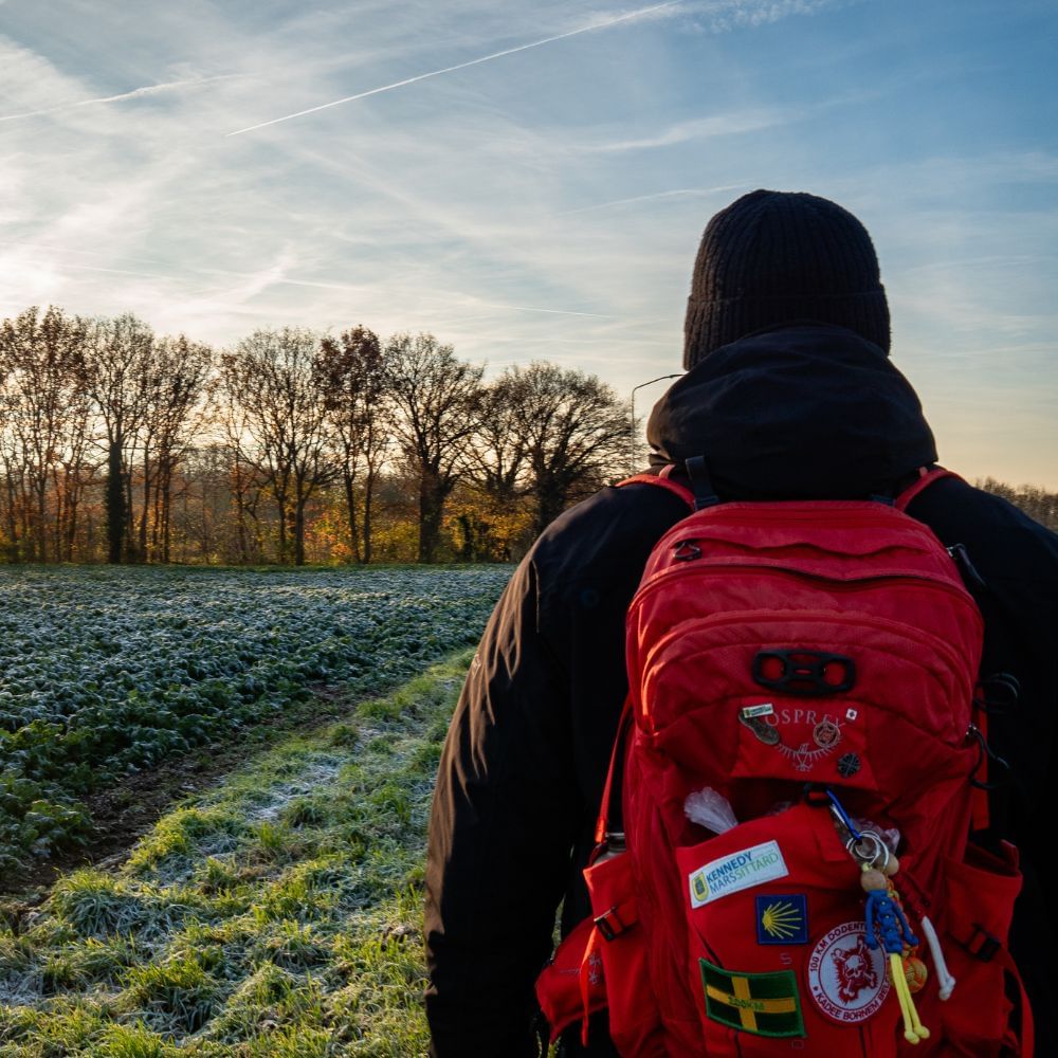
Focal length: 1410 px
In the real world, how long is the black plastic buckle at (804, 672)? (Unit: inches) 3.0 in
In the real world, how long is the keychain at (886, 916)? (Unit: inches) 7.8 in
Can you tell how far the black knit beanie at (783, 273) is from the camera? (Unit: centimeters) 133.4 cm
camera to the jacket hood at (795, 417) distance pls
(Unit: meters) 1.130 m
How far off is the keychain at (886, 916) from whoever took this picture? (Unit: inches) 41.5 in
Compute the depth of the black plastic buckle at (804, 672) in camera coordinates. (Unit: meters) 1.057 m
